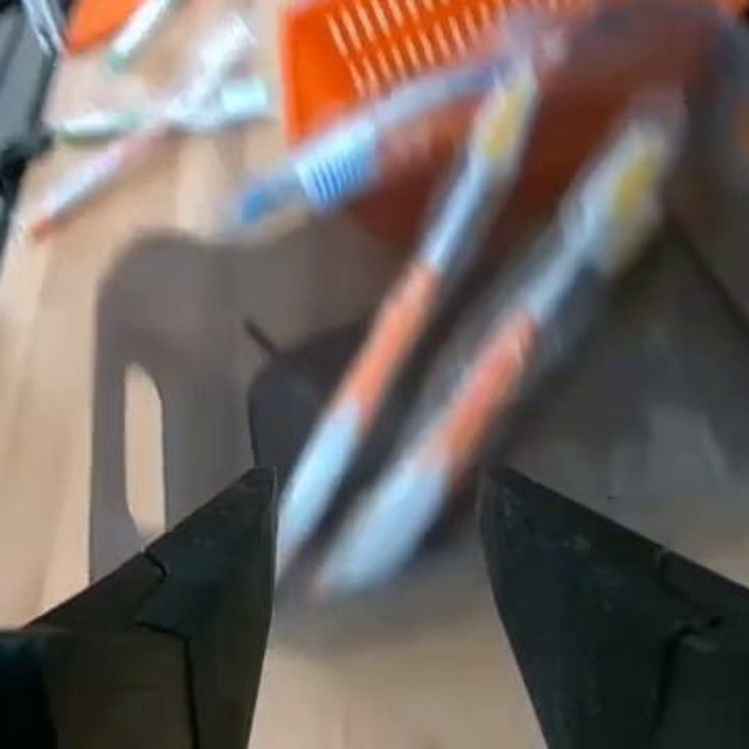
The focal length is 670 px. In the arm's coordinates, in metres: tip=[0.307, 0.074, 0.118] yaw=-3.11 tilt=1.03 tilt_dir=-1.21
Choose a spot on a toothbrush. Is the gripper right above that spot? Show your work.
Toothbrush: pixel (610, 217)
Where the gripper would land: (535, 637)
Error right in the picture ≈ 0.051 m
Error up in the picture ≈ 0.104 m
Picture right, in the arm's axes = (cos(yaw), sin(yaw)) = (cos(-3.11), sin(-3.11)) = (-1.000, -0.032)
Picture up, in the arm's axes = (-sin(yaw), cos(yaw)) = (0.032, -1.000)
Move = error right · picture right + error up · picture up = 0.051 · (-1.000, -0.032) + 0.104 · (0.032, -1.000) = (-0.048, -0.106) m
Target = tip + move = (0.307, 0.074) + (-0.048, -0.106) = (0.259, -0.032) m
Distance to move = √((-0.048)² + (-0.106)²) = 0.116 m
Lined up (within 0.02 m)? 0.116 ≥ 0.02, so no
